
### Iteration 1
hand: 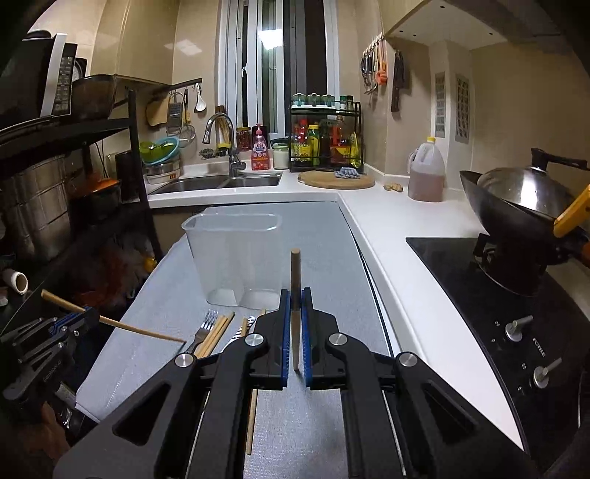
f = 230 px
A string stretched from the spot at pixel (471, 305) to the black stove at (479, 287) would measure 6.5cm.
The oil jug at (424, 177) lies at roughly 70.9cm from the camera.
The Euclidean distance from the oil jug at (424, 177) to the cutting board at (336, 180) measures 36.6cm.
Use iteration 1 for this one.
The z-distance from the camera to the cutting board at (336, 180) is 91.1cm.
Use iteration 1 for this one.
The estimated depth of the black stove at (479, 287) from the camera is 29.9cm.

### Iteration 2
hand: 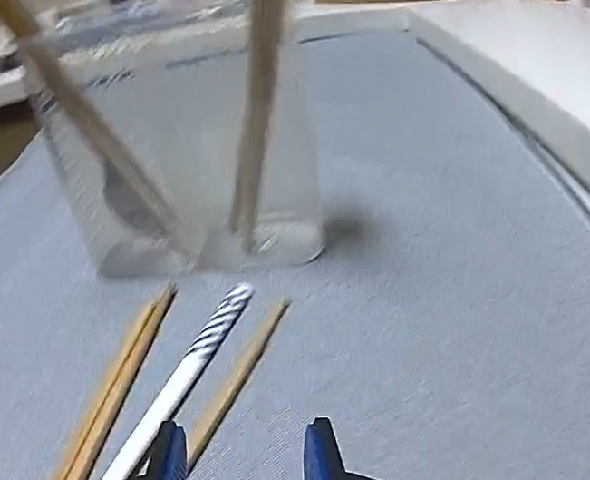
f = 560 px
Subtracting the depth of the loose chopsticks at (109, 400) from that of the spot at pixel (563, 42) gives 27.4cm.

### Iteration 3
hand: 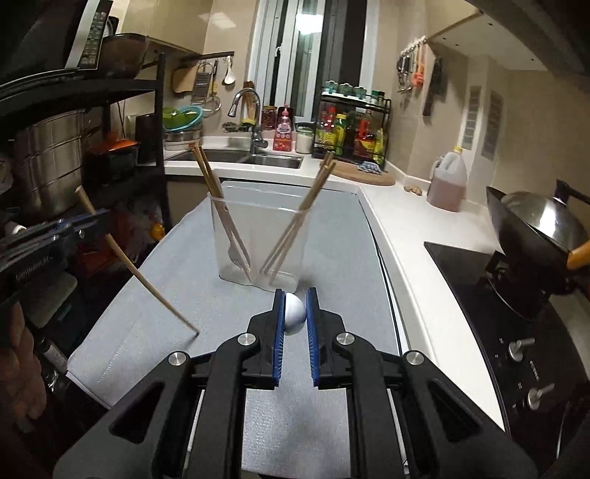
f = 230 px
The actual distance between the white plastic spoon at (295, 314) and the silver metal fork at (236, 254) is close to 25.1cm.
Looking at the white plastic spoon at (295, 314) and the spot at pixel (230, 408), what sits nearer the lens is the spot at pixel (230, 408).
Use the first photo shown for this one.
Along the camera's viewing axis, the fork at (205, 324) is 33.7cm out.
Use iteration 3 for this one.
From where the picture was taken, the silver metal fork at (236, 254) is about 35.5cm away.
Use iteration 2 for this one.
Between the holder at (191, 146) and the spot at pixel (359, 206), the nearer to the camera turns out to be the holder at (191, 146).
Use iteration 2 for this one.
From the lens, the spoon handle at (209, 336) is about 26.3cm away.
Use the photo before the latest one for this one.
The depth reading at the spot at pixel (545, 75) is 40.4cm.
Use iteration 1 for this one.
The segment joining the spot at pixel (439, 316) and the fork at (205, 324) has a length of 36.2cm.
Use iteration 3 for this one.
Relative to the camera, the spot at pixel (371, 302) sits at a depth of 36.5cm.
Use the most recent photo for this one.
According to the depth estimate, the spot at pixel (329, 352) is 7.5cm from the camera.
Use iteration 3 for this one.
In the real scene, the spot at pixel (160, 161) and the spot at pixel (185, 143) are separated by 44.0cm, point to point.
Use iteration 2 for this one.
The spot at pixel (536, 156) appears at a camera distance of 38.4cm.
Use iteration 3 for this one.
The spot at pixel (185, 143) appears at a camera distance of 113.5cm.
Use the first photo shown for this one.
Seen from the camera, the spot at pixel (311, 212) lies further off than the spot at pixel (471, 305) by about 48.0cm.
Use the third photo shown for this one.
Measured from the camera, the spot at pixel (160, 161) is 78.0cm away.
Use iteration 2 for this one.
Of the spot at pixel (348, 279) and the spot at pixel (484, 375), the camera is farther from the spot at pixel (348, 279).
